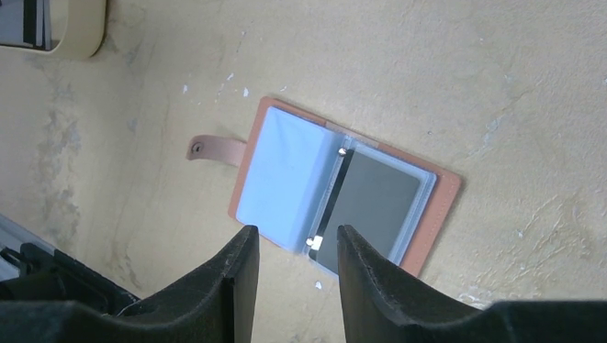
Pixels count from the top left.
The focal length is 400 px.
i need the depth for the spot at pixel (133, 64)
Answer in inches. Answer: From the lens, the spot at pixel (133, 64) is about 15.8 inches away.
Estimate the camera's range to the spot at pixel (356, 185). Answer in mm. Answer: In camera coordinates, the spot at pixel (356, 185) has a depth of 266 millimeters.
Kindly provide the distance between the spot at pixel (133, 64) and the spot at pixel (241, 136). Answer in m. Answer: The straight-line distance between the spot at pixel (133, 64) and the spot at pixel (241, 136) is 0.157 meters.
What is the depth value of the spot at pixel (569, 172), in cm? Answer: Relative to the camera, the spot at pixel (569, 172) sits at a depth of 21.4 centimeters.
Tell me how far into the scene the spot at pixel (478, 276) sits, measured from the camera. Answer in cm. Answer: The spot at pixel (478, 276) is at a depth of 24.0 centimeters.
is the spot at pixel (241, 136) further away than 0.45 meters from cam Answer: No.
